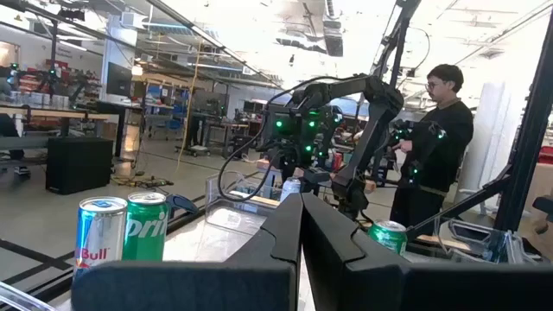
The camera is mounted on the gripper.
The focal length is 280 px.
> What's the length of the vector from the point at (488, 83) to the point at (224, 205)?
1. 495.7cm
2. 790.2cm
1.
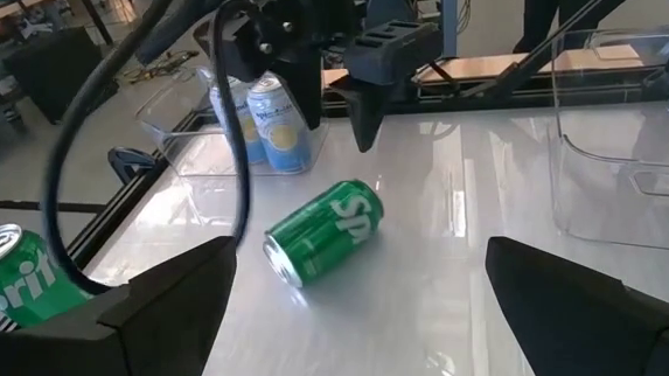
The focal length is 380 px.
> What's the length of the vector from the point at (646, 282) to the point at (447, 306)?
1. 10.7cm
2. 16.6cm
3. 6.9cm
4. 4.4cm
2.
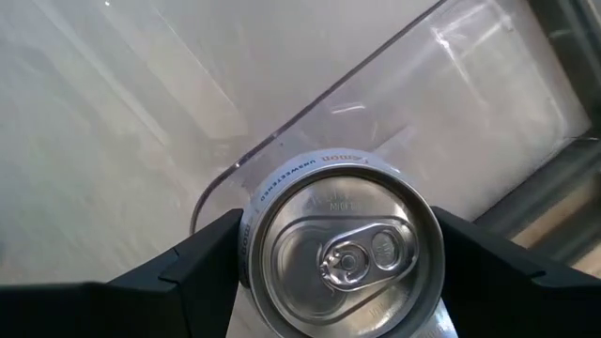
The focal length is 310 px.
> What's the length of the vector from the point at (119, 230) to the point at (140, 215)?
1.8cm
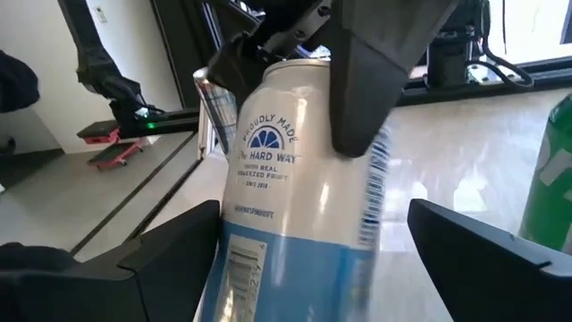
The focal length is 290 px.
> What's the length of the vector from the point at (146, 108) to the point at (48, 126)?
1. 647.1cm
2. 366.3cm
2.
